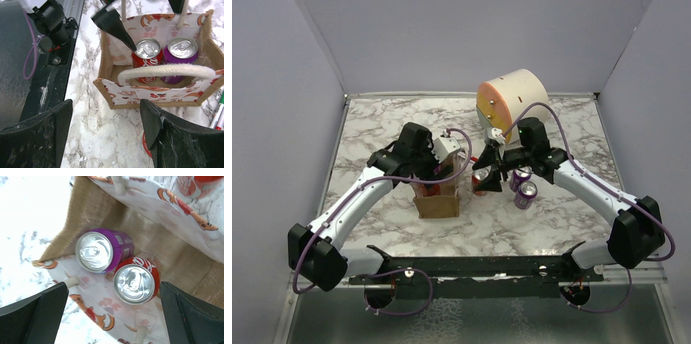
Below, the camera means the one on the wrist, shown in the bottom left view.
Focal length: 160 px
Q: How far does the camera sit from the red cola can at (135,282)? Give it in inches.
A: about 8.0in
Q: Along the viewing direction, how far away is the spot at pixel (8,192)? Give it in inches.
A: about 15.7in
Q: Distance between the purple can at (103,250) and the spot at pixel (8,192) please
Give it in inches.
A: about 13.1in
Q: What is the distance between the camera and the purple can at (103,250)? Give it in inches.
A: about 8.4in
